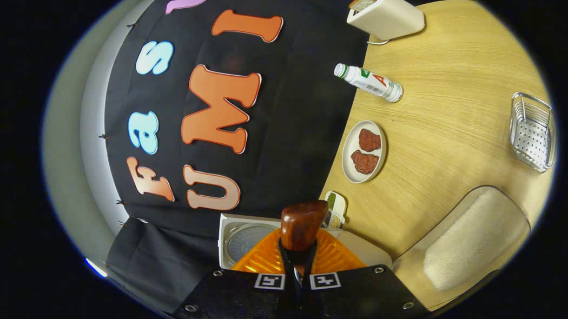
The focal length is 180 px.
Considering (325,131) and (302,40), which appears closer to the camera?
(302,40)

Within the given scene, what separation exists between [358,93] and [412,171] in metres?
0.417

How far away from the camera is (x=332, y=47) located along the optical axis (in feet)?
1.808

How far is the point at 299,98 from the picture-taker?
0.664 metres

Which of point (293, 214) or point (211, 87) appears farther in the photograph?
point (211, 87)

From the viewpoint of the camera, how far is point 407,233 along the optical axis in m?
0.276

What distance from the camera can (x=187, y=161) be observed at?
0.737 meters

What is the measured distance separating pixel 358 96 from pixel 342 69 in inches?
11.87

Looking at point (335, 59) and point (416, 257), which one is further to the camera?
point (335, 59)

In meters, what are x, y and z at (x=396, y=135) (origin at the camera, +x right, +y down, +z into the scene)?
(0.287, -0.067, 0.374)

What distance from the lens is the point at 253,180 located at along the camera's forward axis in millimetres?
824

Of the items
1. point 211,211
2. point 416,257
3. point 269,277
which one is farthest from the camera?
point 211,211

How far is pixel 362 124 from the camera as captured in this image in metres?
0.517

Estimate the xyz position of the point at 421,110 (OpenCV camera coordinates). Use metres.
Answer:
(0.308, -0.121, 0.283)

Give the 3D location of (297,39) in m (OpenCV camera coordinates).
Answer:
(0.045, -0.535, 0.530)

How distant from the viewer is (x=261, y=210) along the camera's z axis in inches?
36.20

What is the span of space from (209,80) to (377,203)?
77.1cm

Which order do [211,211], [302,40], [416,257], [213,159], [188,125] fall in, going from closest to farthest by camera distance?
1. [416,257]
2. [302,40]
3. [188,125]
4. [213,159]
5. [211,211]

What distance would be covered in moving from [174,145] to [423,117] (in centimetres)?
92.1

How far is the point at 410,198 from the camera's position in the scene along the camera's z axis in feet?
0.978

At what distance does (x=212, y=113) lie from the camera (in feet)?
2.159

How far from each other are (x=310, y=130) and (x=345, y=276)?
711 mm

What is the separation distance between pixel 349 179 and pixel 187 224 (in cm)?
98.1
